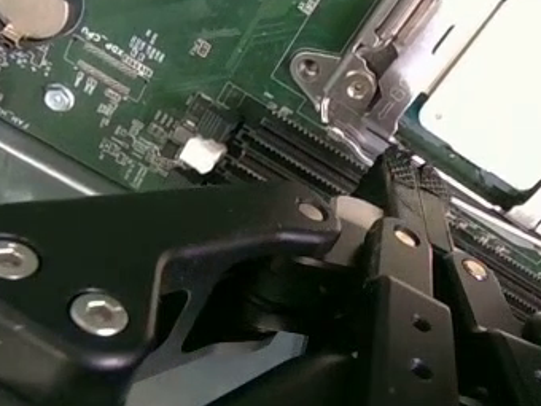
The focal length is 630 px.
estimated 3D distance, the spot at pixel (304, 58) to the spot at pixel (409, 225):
6.0 centimeters
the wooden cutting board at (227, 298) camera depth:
no wooden cutting board in this image
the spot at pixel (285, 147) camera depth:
17.2 centimeters
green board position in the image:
(169, 8)
